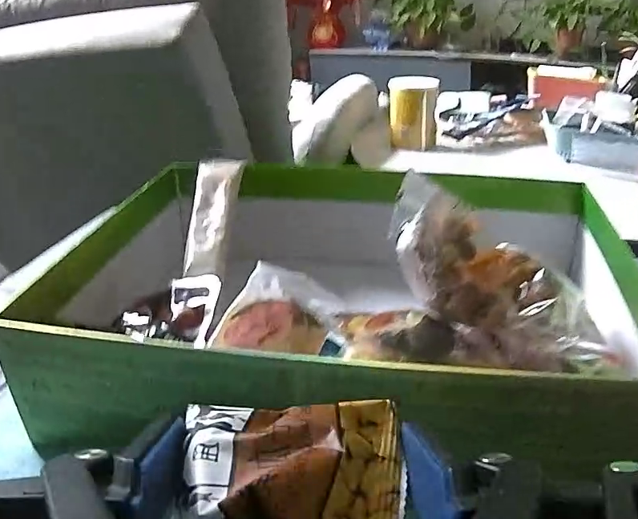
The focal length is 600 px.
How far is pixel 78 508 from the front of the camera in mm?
75

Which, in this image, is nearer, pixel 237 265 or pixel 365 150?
pixel 237 265

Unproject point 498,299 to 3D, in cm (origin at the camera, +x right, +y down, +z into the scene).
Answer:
(7.0, 1.5, 22.3)

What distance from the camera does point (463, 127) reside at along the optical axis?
1.03 metres

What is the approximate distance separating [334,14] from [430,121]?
1.66 metres

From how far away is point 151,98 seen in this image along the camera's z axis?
0.59 m

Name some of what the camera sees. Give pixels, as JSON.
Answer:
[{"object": "green box", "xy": [326, 394]}]

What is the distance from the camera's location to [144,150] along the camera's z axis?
2.189ft

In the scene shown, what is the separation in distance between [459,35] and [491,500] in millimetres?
2539

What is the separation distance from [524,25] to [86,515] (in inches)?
104.16

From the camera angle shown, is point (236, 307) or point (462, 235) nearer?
point (462, 235)

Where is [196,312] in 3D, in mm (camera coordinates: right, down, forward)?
(-63, 27, 304)

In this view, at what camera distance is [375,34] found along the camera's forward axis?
2443mm

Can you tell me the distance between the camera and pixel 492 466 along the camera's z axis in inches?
3.68

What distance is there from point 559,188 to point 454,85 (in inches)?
84.42

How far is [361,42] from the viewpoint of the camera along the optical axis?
98.50 inches

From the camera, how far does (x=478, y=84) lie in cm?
234.2

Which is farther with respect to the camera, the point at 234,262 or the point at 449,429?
the point at 234,262
